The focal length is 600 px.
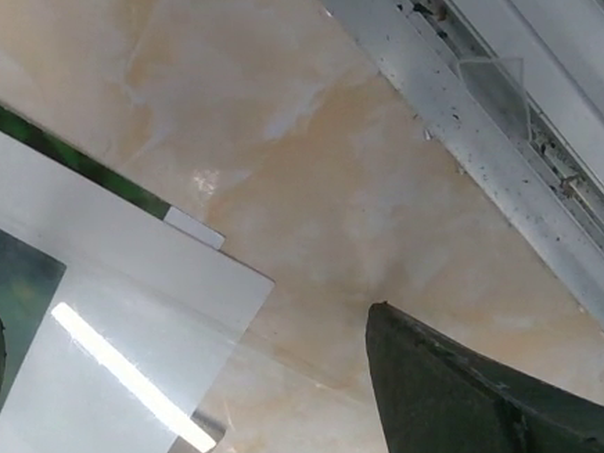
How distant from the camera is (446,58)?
0.135 m

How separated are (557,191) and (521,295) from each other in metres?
0.026

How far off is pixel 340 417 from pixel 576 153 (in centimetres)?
8.8

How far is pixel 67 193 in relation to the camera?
0.485 ft

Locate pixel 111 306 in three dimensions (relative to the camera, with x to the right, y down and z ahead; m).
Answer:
(-0.053, 0.022, 0.159)

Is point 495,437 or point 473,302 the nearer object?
point 495,437

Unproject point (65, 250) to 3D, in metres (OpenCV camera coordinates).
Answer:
(-0.064, 0.006, 0.153)

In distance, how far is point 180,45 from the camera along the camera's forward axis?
0.135 m

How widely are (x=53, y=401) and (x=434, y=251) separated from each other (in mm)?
118

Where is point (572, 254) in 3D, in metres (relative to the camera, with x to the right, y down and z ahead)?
(0.061, 0.006, 0.149)

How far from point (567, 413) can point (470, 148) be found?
0.223 ft

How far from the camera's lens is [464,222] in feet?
0.483

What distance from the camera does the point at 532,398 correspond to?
3.71 inches

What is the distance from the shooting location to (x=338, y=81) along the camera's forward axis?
0.449 ft

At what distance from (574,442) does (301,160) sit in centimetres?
8.6

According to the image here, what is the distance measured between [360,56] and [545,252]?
2.47 inches

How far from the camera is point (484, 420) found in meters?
0.094

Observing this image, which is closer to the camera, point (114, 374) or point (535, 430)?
point (535, 430)

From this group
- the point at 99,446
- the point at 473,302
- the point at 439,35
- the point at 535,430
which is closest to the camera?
the point at 535,430

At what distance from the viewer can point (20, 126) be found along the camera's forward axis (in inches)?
5.60

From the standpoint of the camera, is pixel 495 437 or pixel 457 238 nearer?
pixel 495 437

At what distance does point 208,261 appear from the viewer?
0.502 ft

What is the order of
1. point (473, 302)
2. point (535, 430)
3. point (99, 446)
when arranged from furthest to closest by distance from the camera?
1. point (99, 446)
2. point (473, 302)
3. point (535, 430)
